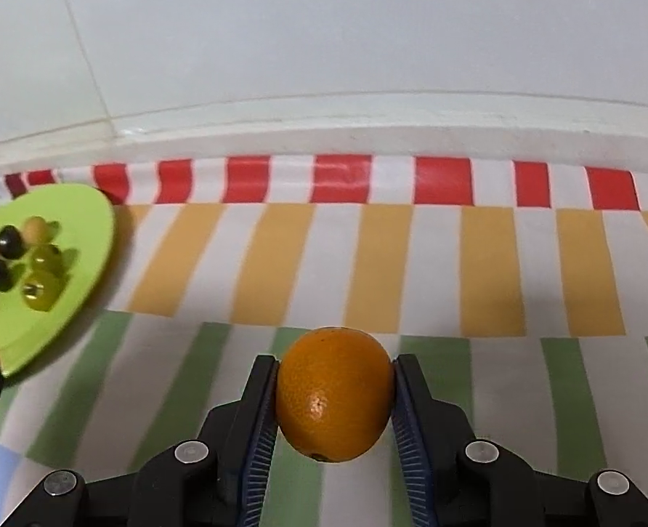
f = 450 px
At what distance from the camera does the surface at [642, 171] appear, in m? The depth is 0.283m.
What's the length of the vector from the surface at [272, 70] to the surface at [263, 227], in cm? Approximately 11.5cm.
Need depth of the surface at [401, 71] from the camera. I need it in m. About 0.289m from the camera.
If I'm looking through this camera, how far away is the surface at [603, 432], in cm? Somewhere near 17.8cm.
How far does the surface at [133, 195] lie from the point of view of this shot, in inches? It's roughly 14.3in from the lens.
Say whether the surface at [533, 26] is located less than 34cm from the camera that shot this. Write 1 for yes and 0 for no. 1
